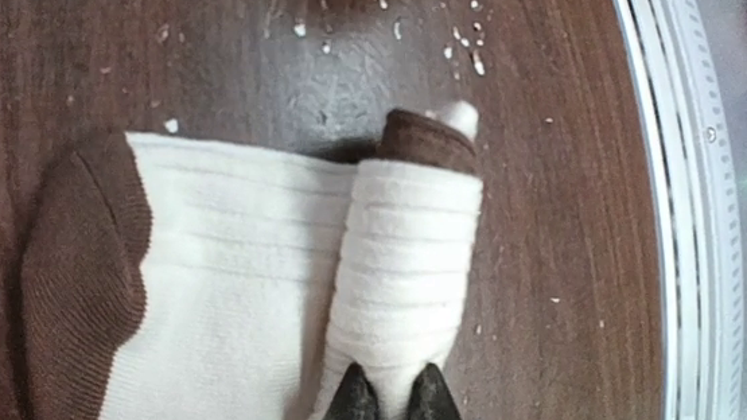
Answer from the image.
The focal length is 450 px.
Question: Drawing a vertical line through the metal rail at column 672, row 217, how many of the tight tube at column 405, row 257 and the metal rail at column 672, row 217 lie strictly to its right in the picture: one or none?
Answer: None

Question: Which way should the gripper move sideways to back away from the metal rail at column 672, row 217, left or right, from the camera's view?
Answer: Left

